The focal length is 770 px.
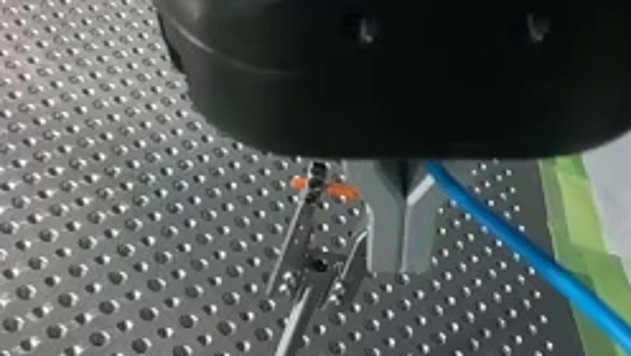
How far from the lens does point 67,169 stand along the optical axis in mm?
459

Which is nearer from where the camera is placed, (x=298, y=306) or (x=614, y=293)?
(x=298, y=306)

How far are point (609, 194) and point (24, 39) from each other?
1.445 ft

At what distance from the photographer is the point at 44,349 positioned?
366mm

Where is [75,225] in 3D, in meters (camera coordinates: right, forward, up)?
(-0.132, 0.430, -0.026)

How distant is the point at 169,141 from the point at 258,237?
0.308 feet

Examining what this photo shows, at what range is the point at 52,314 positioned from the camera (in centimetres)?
38.2

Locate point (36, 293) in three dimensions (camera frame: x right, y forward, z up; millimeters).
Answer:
(-139, 389, -58)

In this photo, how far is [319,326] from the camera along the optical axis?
16.49 inches

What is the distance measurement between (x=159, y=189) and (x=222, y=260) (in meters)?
0.06

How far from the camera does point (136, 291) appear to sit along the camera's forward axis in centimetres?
40.5

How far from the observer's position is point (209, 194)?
47.8 centimetres

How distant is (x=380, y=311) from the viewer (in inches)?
17.19

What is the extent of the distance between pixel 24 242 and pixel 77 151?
7.9 cm

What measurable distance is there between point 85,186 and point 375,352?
0.19 meters

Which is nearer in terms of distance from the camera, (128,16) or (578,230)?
(578,230)

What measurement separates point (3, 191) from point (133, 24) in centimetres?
20.2

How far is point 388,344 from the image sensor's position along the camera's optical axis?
0.42 m

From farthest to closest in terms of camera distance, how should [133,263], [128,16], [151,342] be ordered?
1. [128,16]
2. [133,263]
3. [151,342]

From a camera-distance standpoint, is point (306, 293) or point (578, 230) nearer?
point (306, 293)

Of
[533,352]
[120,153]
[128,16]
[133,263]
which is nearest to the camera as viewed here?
[133,263]

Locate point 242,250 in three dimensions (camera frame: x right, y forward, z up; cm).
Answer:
(-4.2, 44.8, -4.2)

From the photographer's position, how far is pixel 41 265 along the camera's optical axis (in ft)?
1.34
